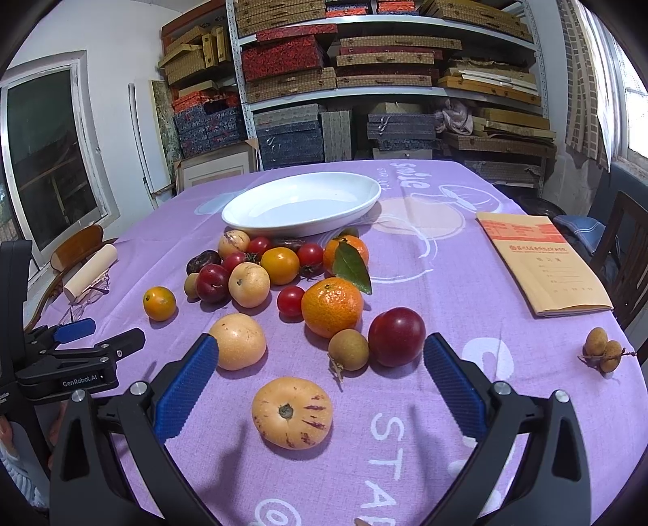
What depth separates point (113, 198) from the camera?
105.2 cm

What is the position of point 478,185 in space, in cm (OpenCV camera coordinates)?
(36.0, -18.3, 46.3)

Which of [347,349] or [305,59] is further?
[305,59]

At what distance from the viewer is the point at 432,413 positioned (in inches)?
5.03

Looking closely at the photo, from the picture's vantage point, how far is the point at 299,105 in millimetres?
1260

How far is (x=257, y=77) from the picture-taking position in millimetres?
1047

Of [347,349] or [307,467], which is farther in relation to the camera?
[347,349]

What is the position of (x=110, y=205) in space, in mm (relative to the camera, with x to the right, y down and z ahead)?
(-1256, -367, 1065)

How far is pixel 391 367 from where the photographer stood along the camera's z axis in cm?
16.3

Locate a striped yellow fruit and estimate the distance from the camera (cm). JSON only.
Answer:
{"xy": [292, 412], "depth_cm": 11.8}

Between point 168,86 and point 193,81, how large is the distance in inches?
7.90

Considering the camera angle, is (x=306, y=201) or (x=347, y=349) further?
(x=306, y=201)

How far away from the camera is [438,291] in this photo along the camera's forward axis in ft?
0.72

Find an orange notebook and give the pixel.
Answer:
(543, 262)

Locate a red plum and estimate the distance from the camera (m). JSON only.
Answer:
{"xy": [397, 336], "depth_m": 0.148}

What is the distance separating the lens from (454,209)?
0.37m

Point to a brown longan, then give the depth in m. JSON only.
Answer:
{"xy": [349, 349], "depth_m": 0.158}

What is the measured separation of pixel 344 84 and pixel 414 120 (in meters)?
0.44

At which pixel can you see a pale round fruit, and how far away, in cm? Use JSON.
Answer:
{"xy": [238, 342], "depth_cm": 16.3}

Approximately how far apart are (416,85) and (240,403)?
1501mm

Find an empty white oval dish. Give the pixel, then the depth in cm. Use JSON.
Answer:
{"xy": [302, 202], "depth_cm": 44.4}

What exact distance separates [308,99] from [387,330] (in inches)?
56.23

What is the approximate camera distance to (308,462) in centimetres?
11.4
